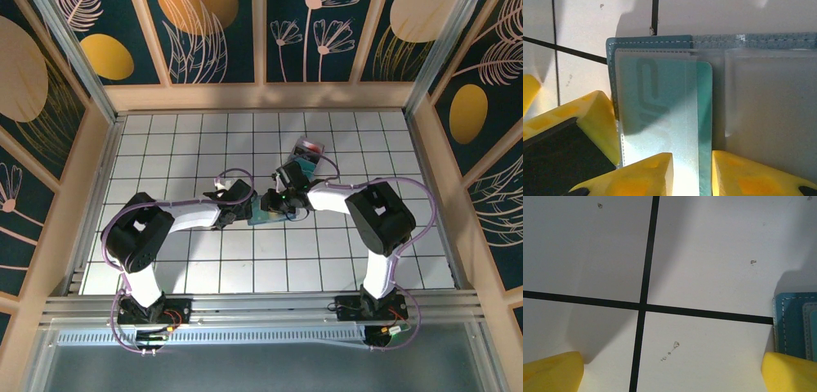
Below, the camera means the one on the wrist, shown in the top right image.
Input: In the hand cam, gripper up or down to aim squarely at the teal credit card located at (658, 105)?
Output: up
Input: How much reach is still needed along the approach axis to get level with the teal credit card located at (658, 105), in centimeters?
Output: 2.3 centimeters
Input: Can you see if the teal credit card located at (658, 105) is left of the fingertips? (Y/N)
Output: Y
